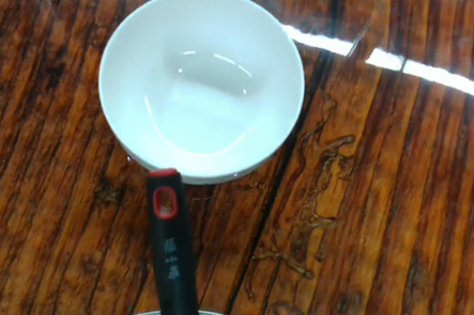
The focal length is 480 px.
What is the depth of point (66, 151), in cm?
42.6
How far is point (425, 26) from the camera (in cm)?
46.2
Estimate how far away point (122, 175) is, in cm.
42.2
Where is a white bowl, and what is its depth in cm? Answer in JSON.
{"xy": [202, 71], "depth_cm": 42.9}
